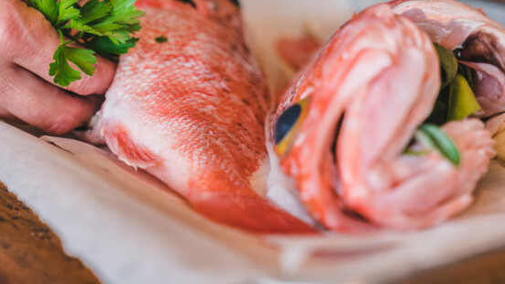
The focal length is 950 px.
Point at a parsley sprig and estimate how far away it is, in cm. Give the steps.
Pixel: (87, 27)
Edges: (53, 52), (133, 5)
Apparent size = sqrt((133 - 53)^2 + (52 - 5)^2) = 93 px
True size: about 4.5 cm
Distance = focal length * true size / apparent size = 950 * 4.5 / 93 = 46.0 cm
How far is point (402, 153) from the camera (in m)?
0.377
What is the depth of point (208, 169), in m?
0.431
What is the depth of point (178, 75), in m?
0.495
